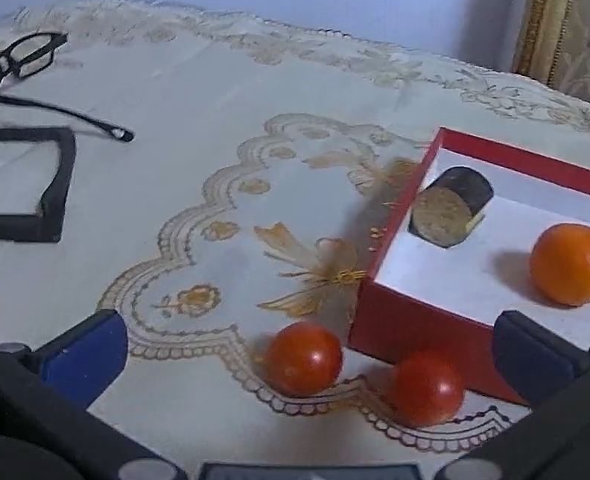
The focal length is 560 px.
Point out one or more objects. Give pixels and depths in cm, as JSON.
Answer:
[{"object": "orange", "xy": [572, 264], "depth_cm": 23.6}]

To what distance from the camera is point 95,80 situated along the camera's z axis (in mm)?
428

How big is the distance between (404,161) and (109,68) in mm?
272

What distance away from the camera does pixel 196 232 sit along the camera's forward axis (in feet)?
0.872

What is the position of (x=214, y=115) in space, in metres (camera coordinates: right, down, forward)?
(-0.060, -0.090, 0.397)

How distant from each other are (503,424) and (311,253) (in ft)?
0.393

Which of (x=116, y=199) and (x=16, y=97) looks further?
(x=16, y=97)

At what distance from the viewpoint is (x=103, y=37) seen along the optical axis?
537mm

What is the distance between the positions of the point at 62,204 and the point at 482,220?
232mm

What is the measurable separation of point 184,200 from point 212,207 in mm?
18

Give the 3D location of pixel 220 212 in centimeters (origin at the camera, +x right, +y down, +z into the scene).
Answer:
(-3.9, -1.4, 28.4)

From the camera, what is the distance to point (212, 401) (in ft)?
0.602

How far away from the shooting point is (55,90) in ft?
1.303

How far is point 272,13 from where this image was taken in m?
0.929

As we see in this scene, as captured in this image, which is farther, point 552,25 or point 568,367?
point 552,25

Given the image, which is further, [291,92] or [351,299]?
[291,92]

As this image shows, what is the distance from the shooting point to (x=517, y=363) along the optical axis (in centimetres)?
11.7

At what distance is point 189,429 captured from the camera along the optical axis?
17.2 centimetres
